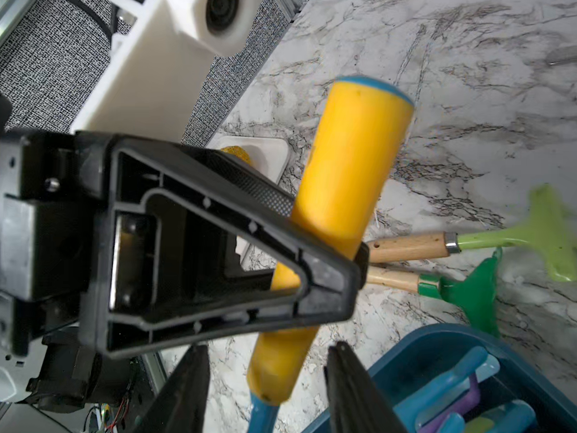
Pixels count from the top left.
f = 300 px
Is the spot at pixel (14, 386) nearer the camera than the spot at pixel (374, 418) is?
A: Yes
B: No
B: No
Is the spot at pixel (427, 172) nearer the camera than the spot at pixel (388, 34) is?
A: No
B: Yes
B: Yes
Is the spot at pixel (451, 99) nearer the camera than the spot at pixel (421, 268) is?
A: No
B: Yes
A: No
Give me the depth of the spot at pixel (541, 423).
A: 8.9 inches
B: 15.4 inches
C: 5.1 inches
A: 8.9 inches
